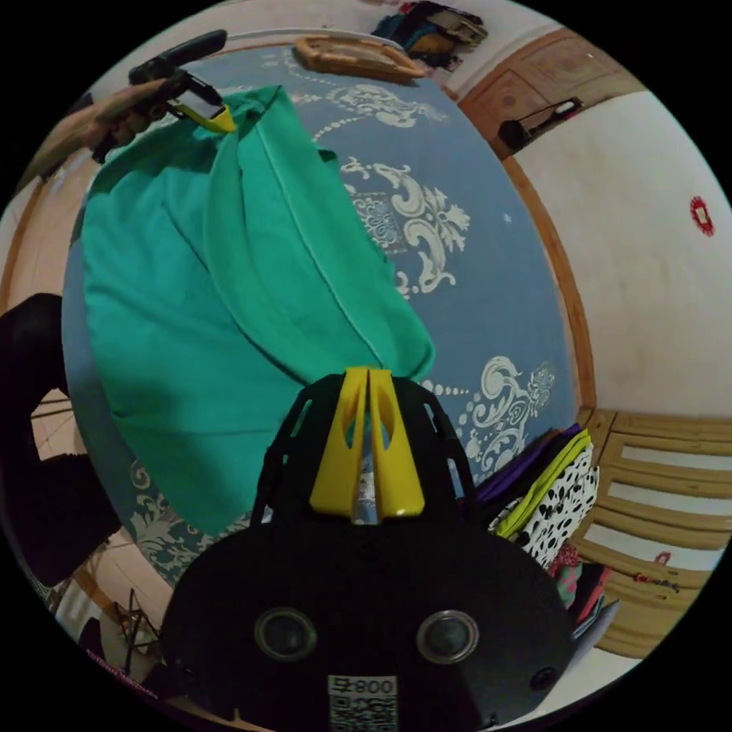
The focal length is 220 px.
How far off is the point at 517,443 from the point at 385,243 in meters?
0.54

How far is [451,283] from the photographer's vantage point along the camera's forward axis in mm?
401

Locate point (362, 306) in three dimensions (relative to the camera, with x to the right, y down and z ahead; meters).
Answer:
(-0.006, -0.085, 0.317)

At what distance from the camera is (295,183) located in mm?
285

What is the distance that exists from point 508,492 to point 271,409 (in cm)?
47.5

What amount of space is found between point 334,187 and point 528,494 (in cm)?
67.2

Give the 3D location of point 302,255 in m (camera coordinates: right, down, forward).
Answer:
(-0.089, -0.155, 0.288)

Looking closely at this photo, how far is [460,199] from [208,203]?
0.52 metres

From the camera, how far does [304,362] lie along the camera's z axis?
0.935ft

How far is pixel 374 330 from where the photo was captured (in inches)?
12.54

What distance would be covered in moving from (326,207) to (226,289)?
0.657 feet

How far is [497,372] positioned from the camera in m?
0.43

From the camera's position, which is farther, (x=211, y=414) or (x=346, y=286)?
(x=346, y=286)

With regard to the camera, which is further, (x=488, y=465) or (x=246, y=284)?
(x=488, y=465)

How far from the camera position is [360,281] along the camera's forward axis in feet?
1.05

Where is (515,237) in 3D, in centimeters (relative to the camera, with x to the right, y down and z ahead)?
(41.0, -36.1, 48.3)

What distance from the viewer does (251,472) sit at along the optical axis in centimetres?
25.9

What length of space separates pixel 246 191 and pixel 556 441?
80.2 cm

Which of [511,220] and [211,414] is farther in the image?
[511,220]

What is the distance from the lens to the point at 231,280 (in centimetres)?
25.3

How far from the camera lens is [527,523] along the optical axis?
0.27 m
